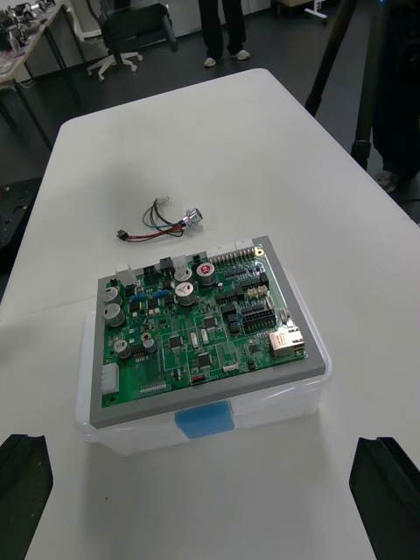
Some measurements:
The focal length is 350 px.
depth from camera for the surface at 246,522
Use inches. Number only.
12.9
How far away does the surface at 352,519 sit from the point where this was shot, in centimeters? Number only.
31.3
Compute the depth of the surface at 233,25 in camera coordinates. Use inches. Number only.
132.0
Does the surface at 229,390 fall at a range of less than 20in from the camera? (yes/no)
yes
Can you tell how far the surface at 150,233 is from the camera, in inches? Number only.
25.7
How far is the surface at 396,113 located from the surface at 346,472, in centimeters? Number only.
109.2
